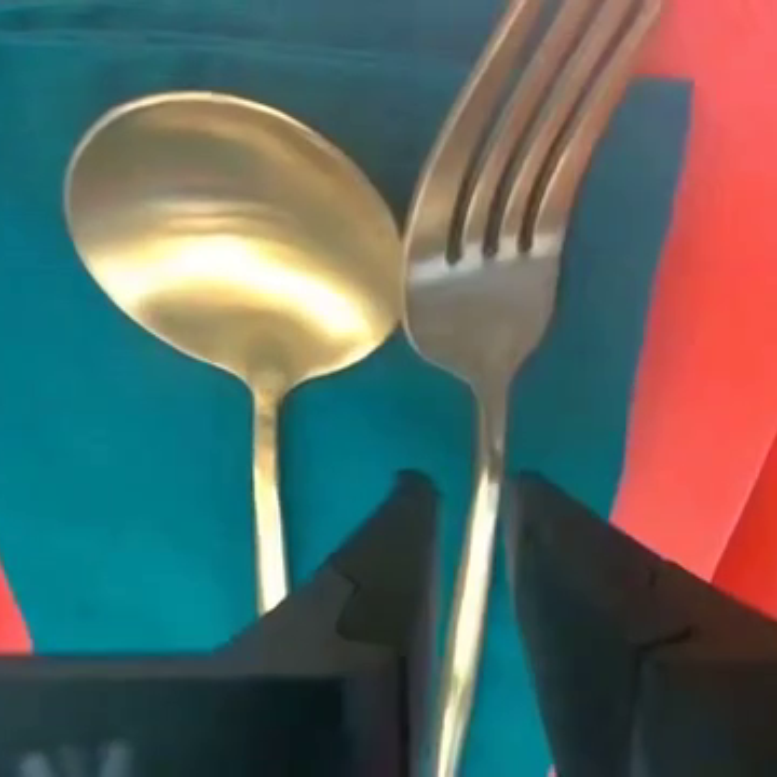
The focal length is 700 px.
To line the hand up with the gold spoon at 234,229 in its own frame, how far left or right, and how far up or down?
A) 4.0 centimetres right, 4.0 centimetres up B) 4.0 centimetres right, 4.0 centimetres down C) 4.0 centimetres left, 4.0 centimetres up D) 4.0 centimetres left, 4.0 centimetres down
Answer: C
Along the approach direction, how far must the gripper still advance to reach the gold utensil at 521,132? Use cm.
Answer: 1.2 centimetres
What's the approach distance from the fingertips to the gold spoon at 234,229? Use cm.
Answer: 1.7 centimetres
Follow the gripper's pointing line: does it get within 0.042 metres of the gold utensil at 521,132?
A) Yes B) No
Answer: B
